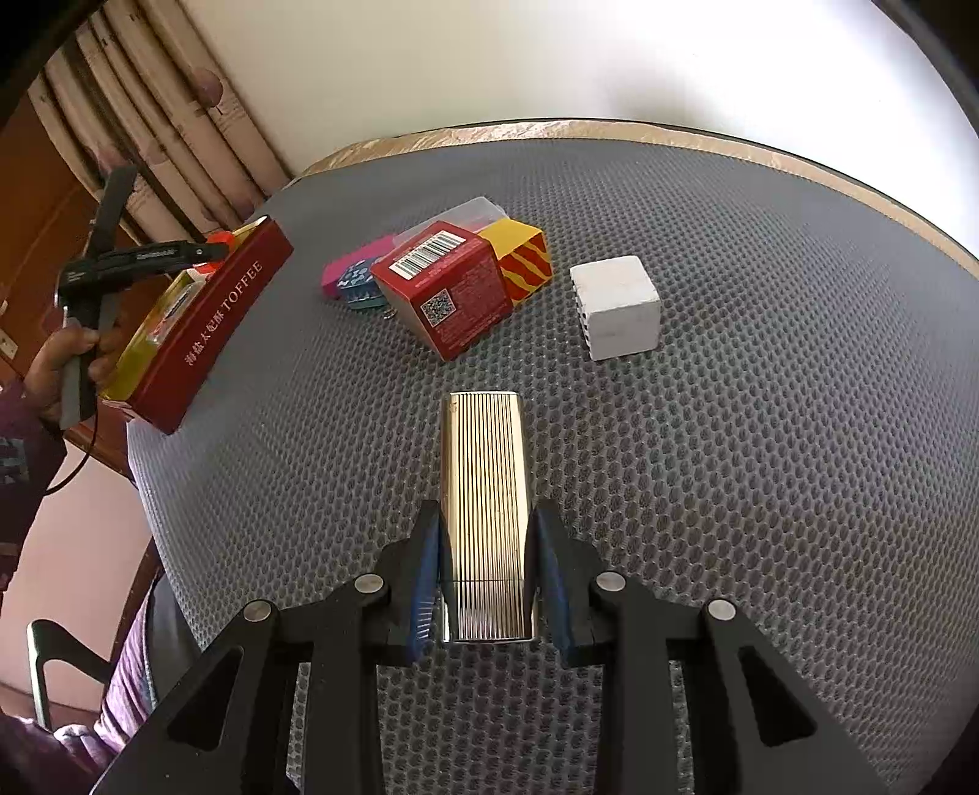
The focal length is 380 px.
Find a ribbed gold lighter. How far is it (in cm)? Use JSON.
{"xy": [487, 605], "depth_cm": 9.7}
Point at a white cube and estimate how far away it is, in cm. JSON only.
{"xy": [620, 307], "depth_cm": 14.0}
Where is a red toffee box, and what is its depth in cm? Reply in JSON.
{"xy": [443, 282], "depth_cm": 15.7}
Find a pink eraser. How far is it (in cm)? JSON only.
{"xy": [328, 285], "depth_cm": 24.1}
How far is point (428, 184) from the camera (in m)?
0.323
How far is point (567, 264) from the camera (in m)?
0.205
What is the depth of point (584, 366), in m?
0.167
